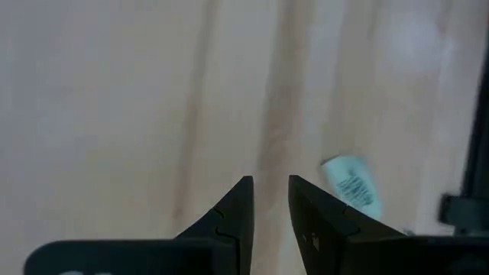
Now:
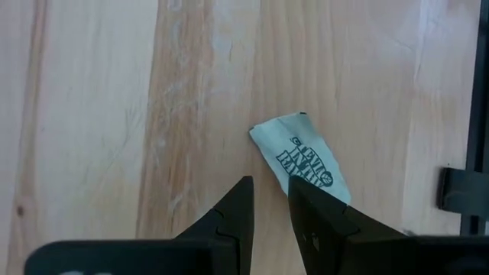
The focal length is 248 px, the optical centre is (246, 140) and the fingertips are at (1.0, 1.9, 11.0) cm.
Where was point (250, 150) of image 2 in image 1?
[320, 178]
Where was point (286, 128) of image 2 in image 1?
[344, 165]
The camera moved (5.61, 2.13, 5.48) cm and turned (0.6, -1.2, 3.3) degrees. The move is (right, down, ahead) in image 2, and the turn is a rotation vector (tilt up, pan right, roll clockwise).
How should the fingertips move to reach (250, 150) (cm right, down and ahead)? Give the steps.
In image 1: (320, 178)
Lens distortion: small
Without the rotation = (320, 178) rotated by (-0.6, 1.2, -3.3) degrees = (328, 176)
Shift in x = 328 - 250 = 78 px
Pixels from centre = 328 - 246 = 82 px
Depth = (focal length · move right - pixels from centre · move ahead) / shift = (248 · 5.61 - 82 · 5.48) / 78 = (1391.28 - 449.36) / 78 = 941.92 / 78 = 12.1 cm
Right of the camera = (x - centre x) · depth / focal length = (250 - 246) · 12.1 / 248 = 0.2 cm
Down from the camera = (y - centre y) · depth / focal length = (150 - 140) · 12.1 / 248 = 0.5 cm
Offset = (right, down, depth) - fingertips = (0.2, 0.5, 12.1) - (1.0, 1.9, 11.0) = (-0.8, -1.4, 1.1) cm
Between the fingers? no
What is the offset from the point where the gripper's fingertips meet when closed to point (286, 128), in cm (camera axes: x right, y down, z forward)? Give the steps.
In image 1: (344, 165)
Lens distortion: small
Without the rotation = (344, 165) rotated by (-0.6, 1.2, -3.3) degrees = (352, 162)
Shift in x = 352 - 286 = 66 px
Pixels from centre = 352 - 246 = 106 px
Depth = (focal length · move right - pixels from centre · move ahead) / shift = (248 · 5.61 - 106 · 5.48) / 66 = (1391.28 - 580.88) / 66 = 810.4 / 66 = 12.3 cm
Right of the camera = (x - centre x) · depth / focal length = (286 - 246) · 12.3 / 248 = 2.0 cm
Down from the camera = (y - centre y) · depth / focal length = (128 - 140) · 12.3 / 248 = -0.6 cm
Offset = (right, down, depth) - fingertips = (2.0, -0.6, 12.3) - (1.0, 1.9, 11.0) = (1.0, -2.5, 1.3) cm
Between the fingers? no
